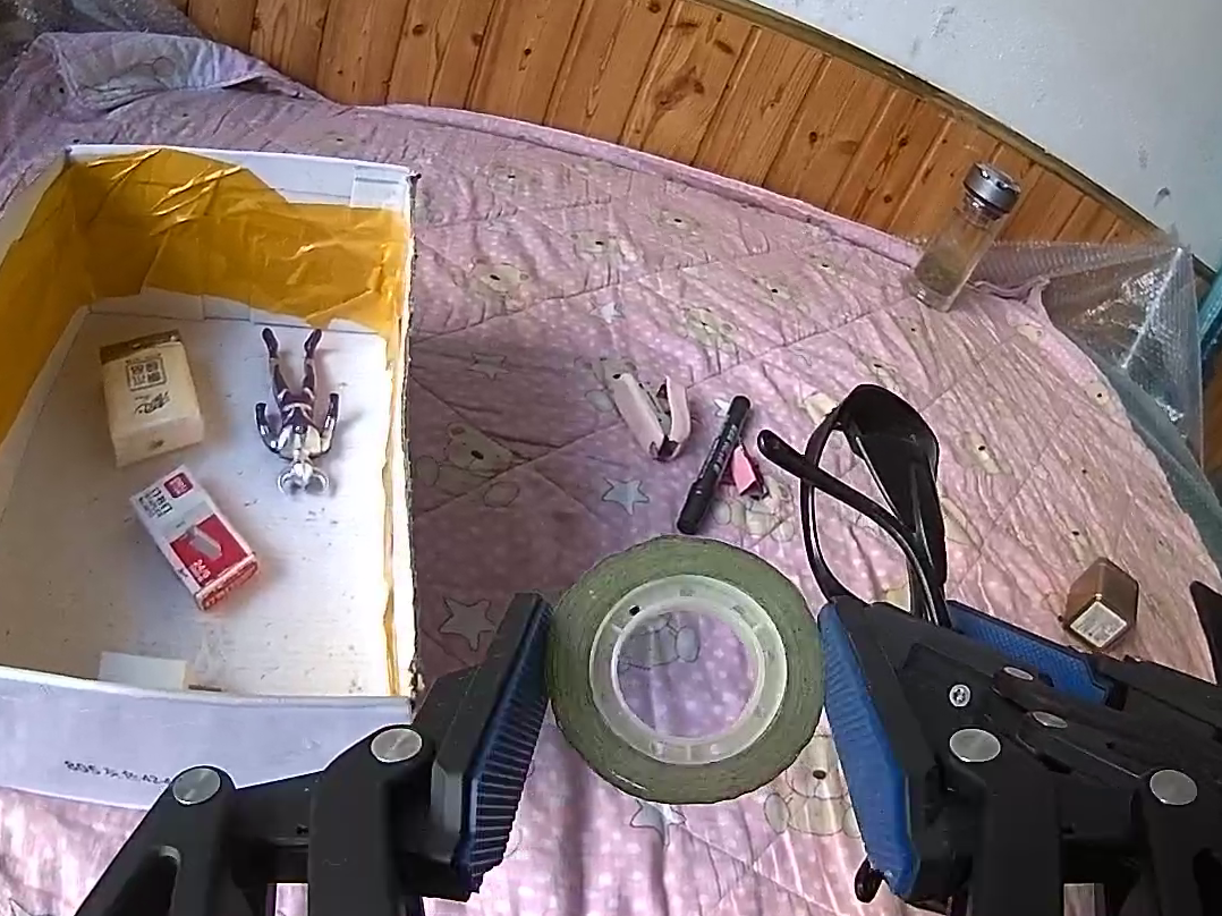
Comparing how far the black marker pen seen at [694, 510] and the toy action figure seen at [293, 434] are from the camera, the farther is the black marker pen.
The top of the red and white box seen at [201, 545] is 1.6 cm above the bed.
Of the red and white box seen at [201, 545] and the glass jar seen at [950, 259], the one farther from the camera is the glass jar.
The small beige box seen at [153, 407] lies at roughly 28.2 cm from the camera.
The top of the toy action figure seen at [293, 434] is 1.7 cm above the bed.
